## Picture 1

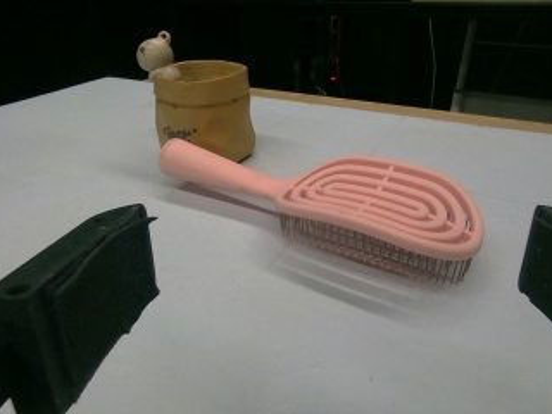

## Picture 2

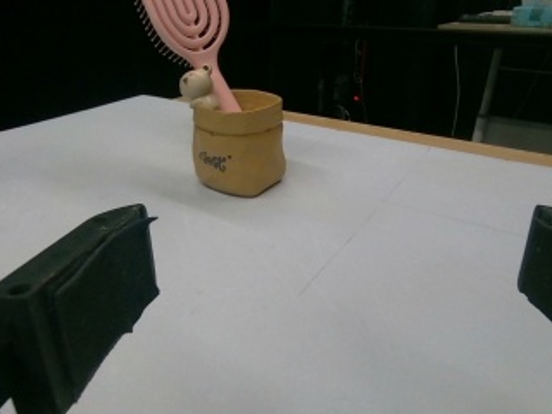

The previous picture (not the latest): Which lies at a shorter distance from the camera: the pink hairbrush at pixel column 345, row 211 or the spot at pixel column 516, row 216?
the pink hairbrush at pixel column 345, row 211
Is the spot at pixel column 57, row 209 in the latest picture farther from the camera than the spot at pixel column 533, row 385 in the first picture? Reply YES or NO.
YES
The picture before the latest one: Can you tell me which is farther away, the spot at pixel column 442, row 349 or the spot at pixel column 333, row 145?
the spot at pixel column 333, row 145
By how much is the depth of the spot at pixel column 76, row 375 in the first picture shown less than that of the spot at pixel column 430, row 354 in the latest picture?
11.3 centimeters
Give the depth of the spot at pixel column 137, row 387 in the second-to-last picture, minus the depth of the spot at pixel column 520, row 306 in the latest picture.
-4.4 centimeters
